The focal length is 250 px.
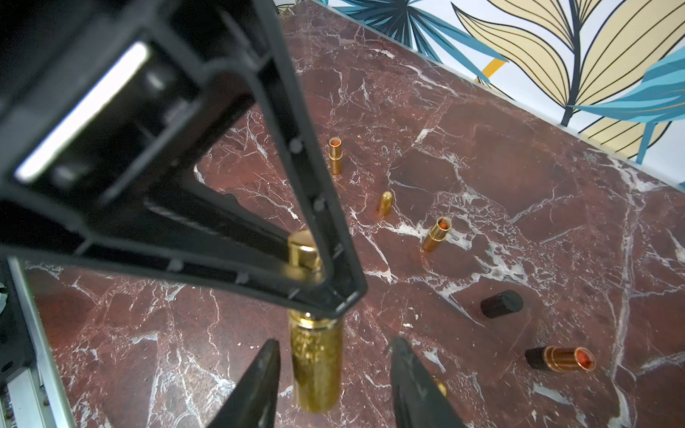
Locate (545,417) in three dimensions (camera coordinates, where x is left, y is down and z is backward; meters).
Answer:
(-0.198, 0.184, -0.263)

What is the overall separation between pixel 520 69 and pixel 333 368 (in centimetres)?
55.1

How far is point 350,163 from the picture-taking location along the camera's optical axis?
399 mm

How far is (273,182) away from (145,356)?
0.248m

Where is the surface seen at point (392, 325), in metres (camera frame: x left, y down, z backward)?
(-0.057, 0.118, -0.298)

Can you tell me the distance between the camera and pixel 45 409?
26.1 centimetres

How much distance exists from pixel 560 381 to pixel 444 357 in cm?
11.5

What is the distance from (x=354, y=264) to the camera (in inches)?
2.86

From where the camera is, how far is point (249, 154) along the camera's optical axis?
0.409 m

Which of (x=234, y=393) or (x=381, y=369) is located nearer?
(x=234, y=393)

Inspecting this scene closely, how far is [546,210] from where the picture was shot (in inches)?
14.23

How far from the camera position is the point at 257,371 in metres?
0.076

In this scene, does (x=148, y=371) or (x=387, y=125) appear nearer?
(x=148, y=371)

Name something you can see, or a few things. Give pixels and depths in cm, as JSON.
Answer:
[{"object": "black lipstick", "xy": [559, 359], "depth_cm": 24.4}]

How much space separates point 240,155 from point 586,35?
53.4 centimetres

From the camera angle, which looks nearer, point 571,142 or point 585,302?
point 585,302

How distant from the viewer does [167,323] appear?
0.298 m

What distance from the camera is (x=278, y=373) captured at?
0.306 feet
